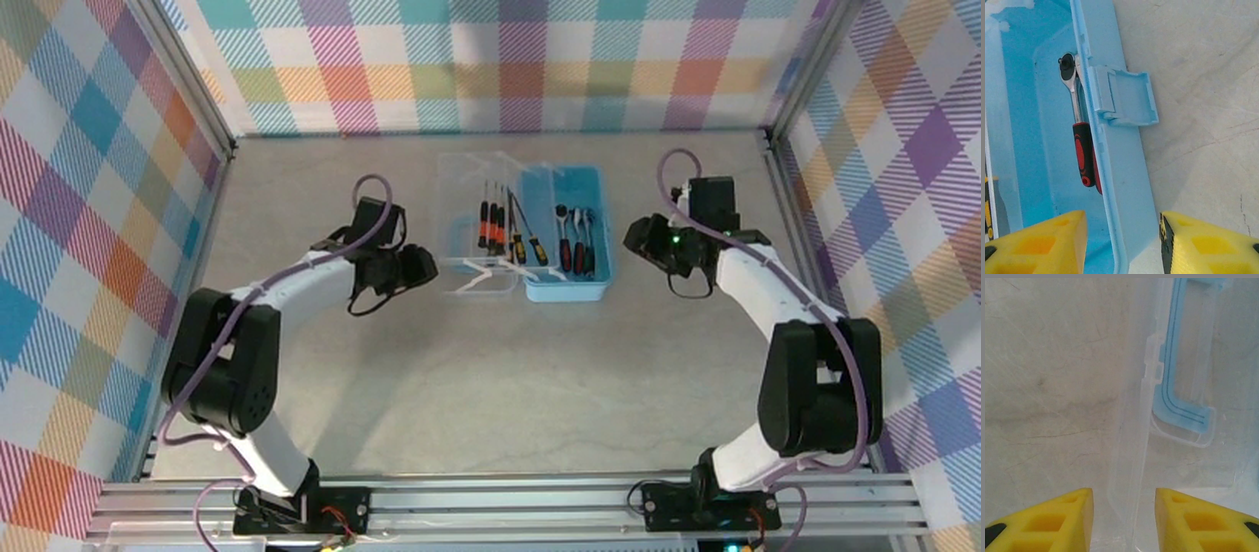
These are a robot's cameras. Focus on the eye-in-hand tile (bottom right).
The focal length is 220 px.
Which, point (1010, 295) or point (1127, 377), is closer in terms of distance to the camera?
point (1010, 295)

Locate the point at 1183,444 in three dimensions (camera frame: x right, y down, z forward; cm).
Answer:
(4.8, 2.3, 17.4)

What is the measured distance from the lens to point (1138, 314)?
150 millimetres

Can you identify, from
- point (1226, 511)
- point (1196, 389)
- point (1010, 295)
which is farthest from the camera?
point (1196, 389)

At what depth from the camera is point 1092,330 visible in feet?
0.450

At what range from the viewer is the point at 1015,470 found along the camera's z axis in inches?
4.83

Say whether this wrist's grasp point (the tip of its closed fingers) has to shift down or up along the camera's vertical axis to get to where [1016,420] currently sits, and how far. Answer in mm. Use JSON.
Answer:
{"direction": "up", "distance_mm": 33}

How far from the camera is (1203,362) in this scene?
175 millimetres

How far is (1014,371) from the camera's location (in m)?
0.120

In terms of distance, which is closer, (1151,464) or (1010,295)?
(1010,295)

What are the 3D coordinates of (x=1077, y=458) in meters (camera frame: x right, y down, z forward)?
(-0.028, 0.027, 0.138)

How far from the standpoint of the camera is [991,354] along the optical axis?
11.4cm

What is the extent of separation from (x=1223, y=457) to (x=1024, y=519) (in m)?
0.176

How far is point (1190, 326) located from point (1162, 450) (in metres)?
0.095

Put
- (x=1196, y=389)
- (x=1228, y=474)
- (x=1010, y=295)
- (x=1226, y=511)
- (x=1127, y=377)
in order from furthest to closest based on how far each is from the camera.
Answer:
(x=1228, y=474), (x=1196, y=389), (x=1127, y=377), (x=1010, y=295), (x=1226, y=511)

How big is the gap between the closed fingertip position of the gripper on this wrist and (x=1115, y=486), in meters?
0.060

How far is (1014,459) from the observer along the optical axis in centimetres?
12.2

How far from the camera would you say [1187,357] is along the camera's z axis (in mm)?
167

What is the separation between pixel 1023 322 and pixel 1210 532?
0.127 metres

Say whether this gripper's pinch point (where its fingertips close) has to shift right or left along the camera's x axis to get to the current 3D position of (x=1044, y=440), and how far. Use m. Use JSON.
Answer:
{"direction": "left", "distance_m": 0.046}

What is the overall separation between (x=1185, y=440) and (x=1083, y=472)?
0.082m

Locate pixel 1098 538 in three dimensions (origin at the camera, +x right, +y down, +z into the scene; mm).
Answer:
(-15, 82, 148)

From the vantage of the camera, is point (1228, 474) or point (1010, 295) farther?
point (1228, 474)

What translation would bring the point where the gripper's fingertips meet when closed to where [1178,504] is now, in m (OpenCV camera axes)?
(0.018, -0.006, -0.019)

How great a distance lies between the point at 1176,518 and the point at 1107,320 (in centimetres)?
12.0

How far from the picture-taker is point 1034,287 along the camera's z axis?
0.121 metres

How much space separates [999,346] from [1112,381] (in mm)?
67
